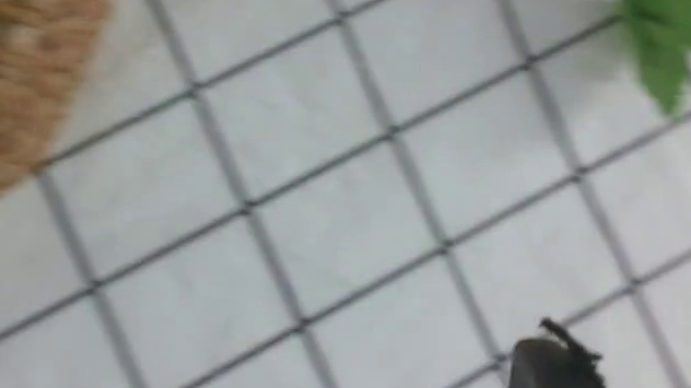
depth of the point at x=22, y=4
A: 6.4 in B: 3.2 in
A: 6.4 in
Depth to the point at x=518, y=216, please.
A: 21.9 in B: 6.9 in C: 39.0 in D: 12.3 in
D: 12.3 in
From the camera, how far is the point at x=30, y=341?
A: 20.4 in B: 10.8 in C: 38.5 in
B: 10.8 in
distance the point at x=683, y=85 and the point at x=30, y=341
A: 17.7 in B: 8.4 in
B: 8.4 in
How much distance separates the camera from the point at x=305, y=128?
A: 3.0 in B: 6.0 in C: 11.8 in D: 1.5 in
C: 11.8 in
